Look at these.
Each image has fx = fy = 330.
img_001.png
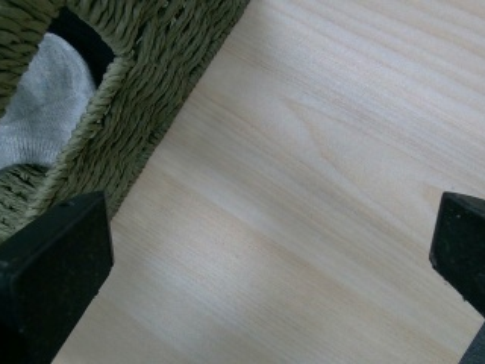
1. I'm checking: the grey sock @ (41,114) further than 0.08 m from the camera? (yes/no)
yes
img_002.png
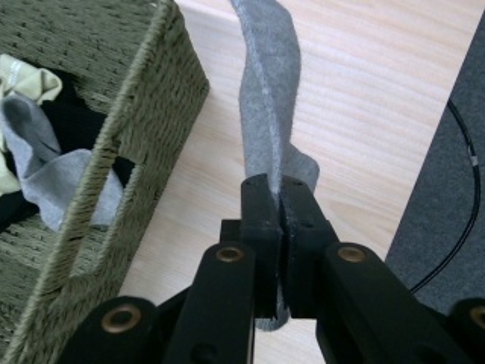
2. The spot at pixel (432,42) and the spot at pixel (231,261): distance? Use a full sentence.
The distance from the spot at pixel (432,42) to the spot at pixel (231,261) is 0.30 m.
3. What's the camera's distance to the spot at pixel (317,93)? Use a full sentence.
The spot at pixel (317,93) sits 0.28 m from the camera.
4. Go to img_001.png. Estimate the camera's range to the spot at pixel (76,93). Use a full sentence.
The estimated depth of the spot at pixel (76,93) from the camera is 0.16 m.
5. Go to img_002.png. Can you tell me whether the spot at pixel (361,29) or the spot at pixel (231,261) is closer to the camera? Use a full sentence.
Of the spot at pixel (361,29) and the spot at pixel (231,261), the one in front from the camera's view is the spot at pixel (231,261).
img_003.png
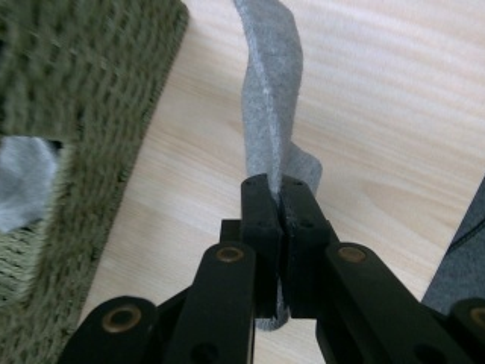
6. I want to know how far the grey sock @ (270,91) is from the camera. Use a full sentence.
The grey sock @ (270,91) sits 0.10 m from the camera.
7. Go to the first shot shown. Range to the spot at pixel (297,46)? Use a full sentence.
Along the camera's viewing axis, the spot at pixel (297,46) is 0.18 m out.
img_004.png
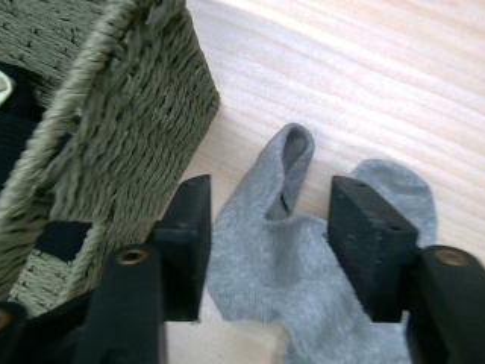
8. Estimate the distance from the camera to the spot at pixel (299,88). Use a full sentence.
Along the camera's viewing axis, the spot at pixel (299,88) is 0.21 m out.
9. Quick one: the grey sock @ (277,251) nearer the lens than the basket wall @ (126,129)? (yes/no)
no
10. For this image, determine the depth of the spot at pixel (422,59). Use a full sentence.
The range from the camera to the spot at pixel (422,59) is 0.20 m.
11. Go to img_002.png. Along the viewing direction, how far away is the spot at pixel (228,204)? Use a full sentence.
The spot at pixel (228,204) lies at roughly 0.28 m from the camera.
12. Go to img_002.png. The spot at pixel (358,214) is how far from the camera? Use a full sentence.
Relative to the camera, the spot at pixel (358,214) sits at a depth of 0.27 m.
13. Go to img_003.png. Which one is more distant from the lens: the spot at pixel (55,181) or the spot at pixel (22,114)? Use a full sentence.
From the camera's viewpoint, the farther of the spot at pixel (55,181) and the spot at pixel (22,114) is the spot at pixel (55,181).
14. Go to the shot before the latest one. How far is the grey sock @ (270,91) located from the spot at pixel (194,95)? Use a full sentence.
From the grey sock @ (270,91) to the spot at pixel (194,95) it is 0.12 m.
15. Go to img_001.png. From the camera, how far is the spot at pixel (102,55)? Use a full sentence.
The spot at pixel (102,55) has a depth from the camera of 0.16 m.
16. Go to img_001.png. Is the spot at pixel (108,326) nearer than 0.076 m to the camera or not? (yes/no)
no
